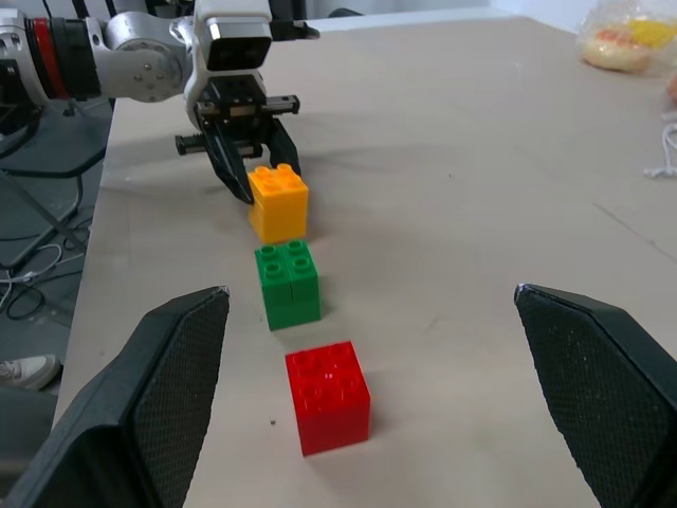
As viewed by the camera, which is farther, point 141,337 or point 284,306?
point 284,306

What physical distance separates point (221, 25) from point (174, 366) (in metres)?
0.251

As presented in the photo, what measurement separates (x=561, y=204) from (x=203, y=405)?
33.3 centimetres

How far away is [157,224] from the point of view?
321 millimetres

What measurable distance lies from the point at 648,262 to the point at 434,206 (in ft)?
0.484

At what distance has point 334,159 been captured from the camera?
0.394m

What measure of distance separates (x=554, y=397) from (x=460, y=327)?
0.153 meters

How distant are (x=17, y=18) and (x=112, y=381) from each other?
35.1 centimetres

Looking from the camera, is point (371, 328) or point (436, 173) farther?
point (436, 173)

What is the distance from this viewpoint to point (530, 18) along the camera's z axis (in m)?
0.869

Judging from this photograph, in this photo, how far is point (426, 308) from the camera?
9.79 inches

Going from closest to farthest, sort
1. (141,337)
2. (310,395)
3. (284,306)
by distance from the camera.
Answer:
(141,337), (310,395), (284,306)

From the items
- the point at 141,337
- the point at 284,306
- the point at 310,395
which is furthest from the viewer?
the point at 284,306

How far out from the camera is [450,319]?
0.791 feet

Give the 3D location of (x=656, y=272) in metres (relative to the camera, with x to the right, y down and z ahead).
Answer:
(0.208, 0.013, 0.267)

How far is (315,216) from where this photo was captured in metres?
0.322

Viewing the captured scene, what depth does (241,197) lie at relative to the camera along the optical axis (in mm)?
297

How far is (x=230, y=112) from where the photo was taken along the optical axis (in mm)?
311

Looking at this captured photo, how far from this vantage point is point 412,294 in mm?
258

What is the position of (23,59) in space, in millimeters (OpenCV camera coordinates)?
(-218, -136, 293)

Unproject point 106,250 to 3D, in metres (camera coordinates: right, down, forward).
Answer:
(-0.162, -0.002, 0.299)

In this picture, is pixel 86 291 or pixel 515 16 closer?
pixel 86 291

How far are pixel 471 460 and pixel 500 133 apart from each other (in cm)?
35.7
